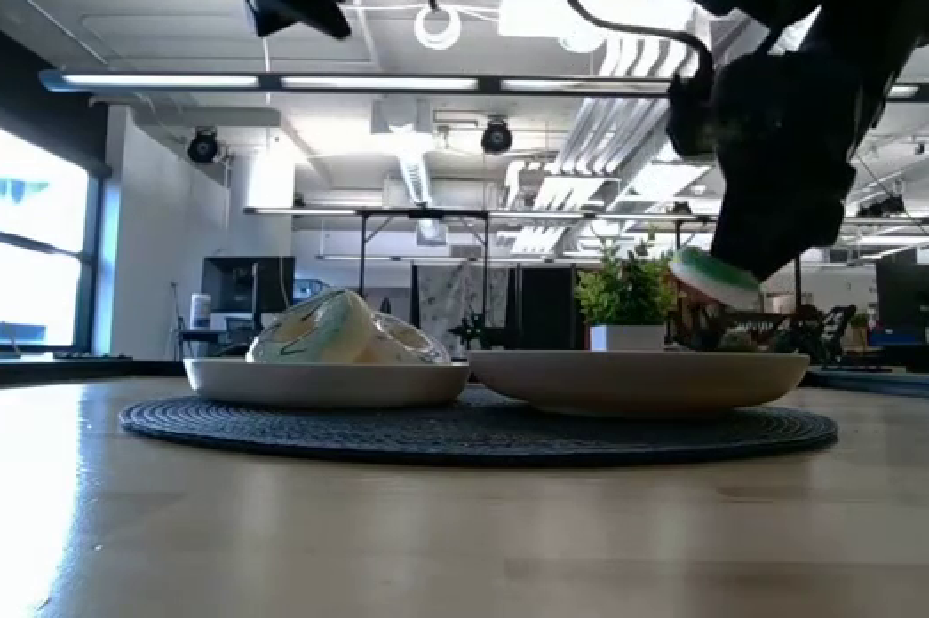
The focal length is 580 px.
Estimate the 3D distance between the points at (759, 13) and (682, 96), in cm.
6.2
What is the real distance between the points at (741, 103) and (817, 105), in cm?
3.2
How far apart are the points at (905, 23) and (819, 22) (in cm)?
4.1
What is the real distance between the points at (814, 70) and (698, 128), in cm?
10.6
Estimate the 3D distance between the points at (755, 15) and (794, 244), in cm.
13.9
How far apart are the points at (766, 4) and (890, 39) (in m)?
0.068
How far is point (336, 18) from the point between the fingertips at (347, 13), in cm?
1.9
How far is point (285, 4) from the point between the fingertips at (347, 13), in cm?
5.6
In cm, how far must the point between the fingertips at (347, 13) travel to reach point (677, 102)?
22.4
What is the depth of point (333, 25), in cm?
40.1
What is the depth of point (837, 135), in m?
0.267
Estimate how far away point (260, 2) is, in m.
0.425
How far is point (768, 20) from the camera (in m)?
0.342
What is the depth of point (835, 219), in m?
0.376
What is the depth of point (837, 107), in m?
0.257
